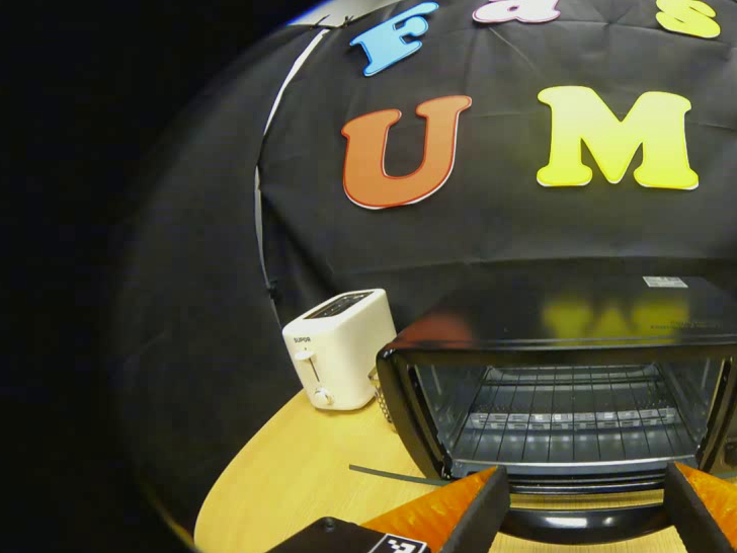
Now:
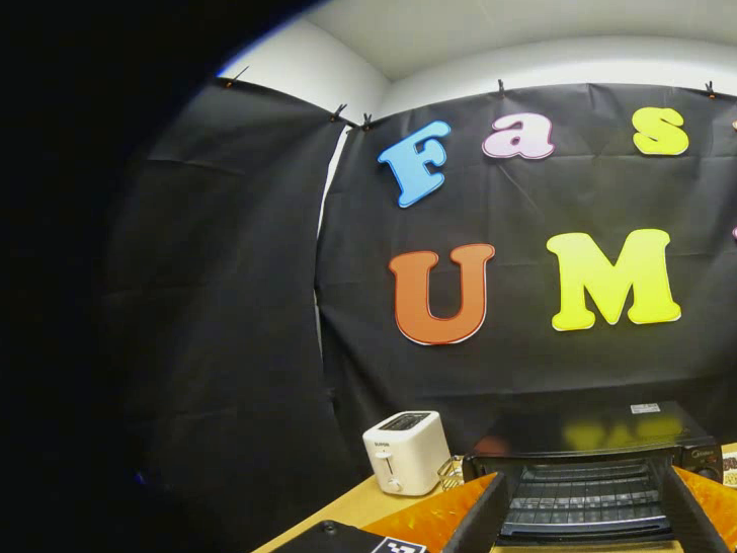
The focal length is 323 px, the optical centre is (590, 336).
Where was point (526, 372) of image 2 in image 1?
[498, 239]
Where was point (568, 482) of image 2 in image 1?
[549, 385]
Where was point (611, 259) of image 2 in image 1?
[619, 115]
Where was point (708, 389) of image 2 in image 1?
[719, 279]
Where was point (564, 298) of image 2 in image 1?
[555, 149]
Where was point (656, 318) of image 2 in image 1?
[668, 183]
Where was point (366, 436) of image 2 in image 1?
[287, 329]
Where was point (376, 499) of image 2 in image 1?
[308, 419]
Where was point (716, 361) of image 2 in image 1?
[733, 247]
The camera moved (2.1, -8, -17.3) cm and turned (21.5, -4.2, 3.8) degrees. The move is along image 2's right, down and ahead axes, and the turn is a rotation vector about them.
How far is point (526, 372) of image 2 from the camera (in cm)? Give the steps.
In image 1: (498, 239)
Lens distortion: too large to triangulate
Depth by eye ~ 86.5 cm
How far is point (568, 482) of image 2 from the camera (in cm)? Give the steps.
In image 1: (549, 385)
Lens distortion: too large to triangulate
Depth by eye ~ 54.4 cm
